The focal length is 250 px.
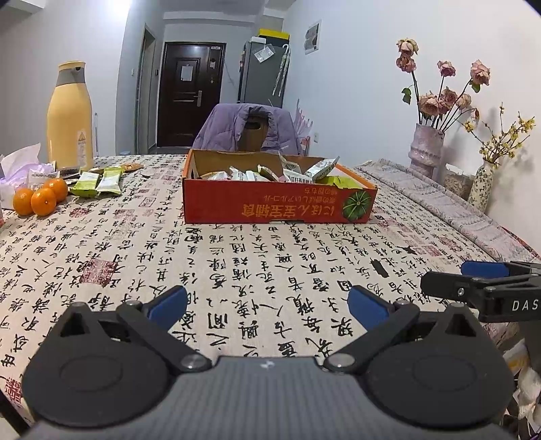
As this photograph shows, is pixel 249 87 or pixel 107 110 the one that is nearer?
pixel 107 110

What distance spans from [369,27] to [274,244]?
169.5 cm

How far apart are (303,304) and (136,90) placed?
3739mm

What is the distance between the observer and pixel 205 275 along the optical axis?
27.0 cm

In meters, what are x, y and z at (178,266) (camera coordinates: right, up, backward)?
(-0.103, -0.047, -0.275)

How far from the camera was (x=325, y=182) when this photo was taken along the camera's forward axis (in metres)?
0.442

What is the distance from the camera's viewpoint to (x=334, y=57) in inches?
65.52

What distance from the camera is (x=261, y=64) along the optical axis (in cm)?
274.1

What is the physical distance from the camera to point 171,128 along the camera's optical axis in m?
4.381

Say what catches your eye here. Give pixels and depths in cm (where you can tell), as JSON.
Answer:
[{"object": "plastic bag", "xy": [24, 169]}, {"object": "shallow red cardboard box", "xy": [277, 206], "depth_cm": 38.9}, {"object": "purple jacket", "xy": [226, 128], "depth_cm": 128.2}, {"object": "tall yellow thermos", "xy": [69, 116], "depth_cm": 44.1}]

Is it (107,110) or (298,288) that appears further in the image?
(107,110)

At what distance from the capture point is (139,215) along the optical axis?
37.3 cm

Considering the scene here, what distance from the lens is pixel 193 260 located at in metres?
0.291

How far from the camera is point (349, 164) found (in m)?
1.623

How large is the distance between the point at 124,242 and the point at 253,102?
3.116m

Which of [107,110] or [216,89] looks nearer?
[107,110]

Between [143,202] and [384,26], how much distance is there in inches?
63.03

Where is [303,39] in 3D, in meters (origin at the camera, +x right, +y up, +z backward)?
(0.394, 2.101, -2.264)
